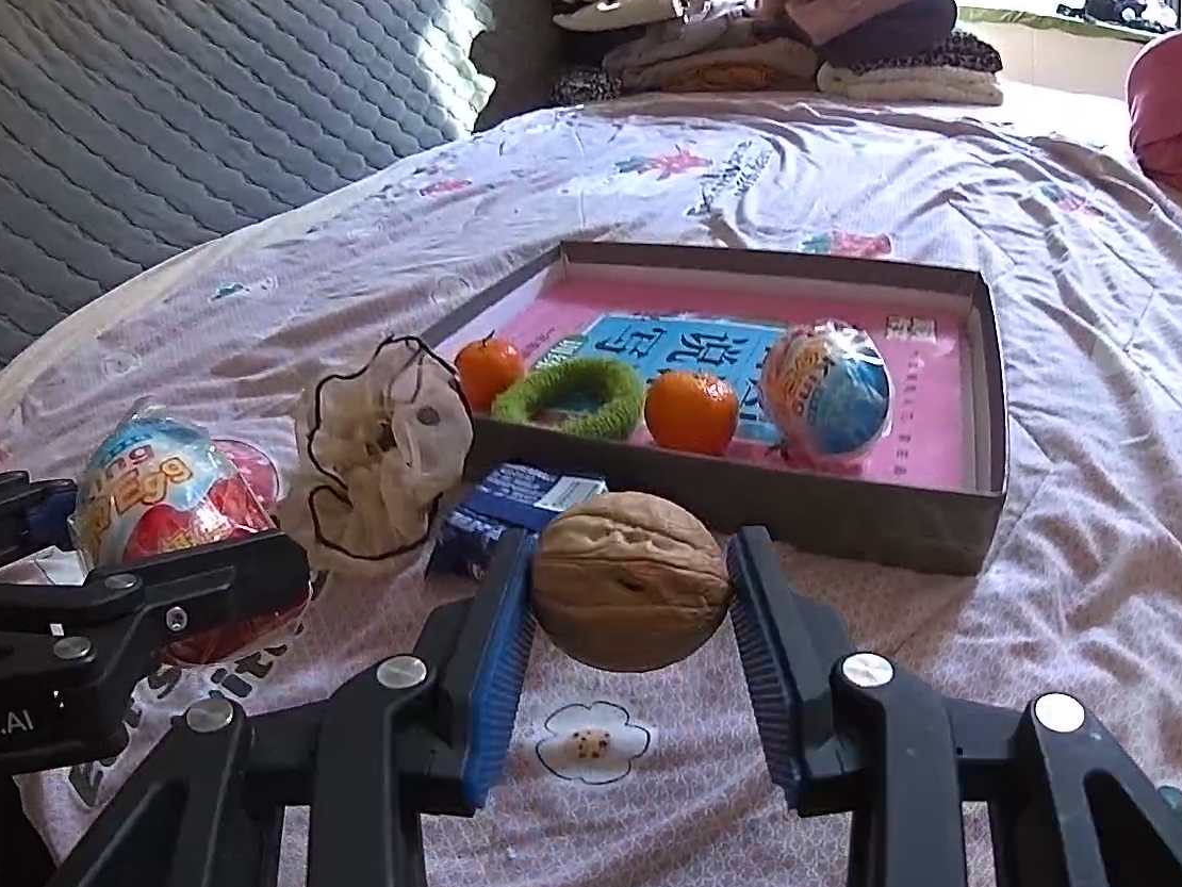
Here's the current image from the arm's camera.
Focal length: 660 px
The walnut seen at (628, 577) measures 1.3 inches across.
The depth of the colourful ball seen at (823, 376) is 9.6 inches.
